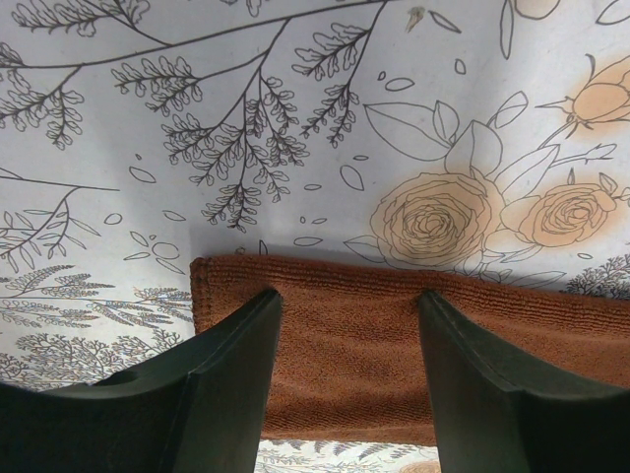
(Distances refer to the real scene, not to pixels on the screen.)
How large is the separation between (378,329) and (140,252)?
87 millimetres

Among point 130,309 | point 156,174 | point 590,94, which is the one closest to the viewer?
point 590,94

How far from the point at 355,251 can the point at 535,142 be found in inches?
2.43

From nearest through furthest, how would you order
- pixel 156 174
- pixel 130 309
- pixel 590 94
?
pixel 590 94 < pixel 156 174 < pixel 130 309

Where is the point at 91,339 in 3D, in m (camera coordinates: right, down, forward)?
(-0.089, 0.041, 0.177)

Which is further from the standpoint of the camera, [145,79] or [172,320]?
[172,320]

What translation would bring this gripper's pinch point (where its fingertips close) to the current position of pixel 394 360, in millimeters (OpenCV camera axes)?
(21, 31, 27)

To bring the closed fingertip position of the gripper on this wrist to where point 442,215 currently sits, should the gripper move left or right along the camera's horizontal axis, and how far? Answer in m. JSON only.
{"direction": "right", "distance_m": 0.026}

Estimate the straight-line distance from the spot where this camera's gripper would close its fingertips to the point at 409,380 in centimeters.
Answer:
6.9

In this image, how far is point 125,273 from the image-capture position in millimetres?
148

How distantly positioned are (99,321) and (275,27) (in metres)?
0.131

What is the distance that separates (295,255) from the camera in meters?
0.139

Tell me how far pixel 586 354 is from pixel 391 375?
83 millimetres

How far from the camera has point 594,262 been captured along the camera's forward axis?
136 millimetres

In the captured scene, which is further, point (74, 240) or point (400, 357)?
point (400, 357)

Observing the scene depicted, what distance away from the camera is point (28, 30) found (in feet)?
0.309

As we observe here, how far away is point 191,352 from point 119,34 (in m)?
0.068

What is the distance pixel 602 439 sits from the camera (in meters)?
0.042

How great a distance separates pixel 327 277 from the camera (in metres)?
0.141

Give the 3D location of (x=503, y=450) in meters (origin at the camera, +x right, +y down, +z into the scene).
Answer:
(0.029, 0.033, 0.062)

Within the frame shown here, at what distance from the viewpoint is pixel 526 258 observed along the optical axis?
136 mm

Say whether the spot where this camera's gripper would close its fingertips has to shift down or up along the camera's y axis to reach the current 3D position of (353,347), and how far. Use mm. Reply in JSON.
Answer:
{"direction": "down", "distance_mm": 23}

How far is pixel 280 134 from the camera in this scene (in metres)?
0.108

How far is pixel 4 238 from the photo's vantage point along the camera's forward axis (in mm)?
138

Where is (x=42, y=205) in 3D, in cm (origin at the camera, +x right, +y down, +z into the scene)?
(-7.7, -0.9, 12.8)

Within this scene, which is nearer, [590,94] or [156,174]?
[590,94]

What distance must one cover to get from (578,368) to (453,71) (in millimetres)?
149
